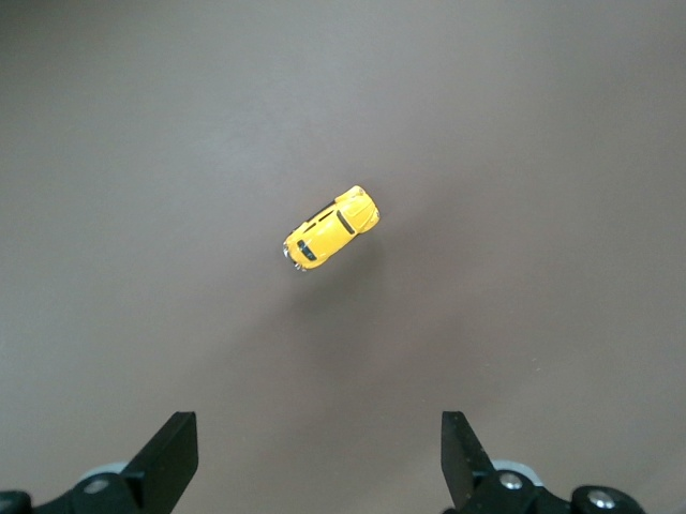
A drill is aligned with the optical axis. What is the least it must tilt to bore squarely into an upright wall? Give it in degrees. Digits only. 78
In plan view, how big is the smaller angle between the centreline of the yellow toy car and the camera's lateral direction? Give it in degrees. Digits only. 35
